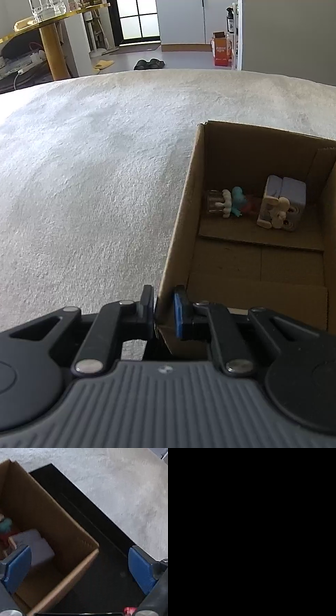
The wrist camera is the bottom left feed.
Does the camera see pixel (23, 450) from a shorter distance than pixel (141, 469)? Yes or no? yes
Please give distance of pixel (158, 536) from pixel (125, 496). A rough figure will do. 107 mm
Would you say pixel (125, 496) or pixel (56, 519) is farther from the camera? pixel (125, 496)
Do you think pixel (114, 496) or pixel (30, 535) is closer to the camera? pixel (30, 535)
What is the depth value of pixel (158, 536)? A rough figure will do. 447 mm
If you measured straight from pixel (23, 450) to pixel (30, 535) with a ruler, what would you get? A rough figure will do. 215 mm
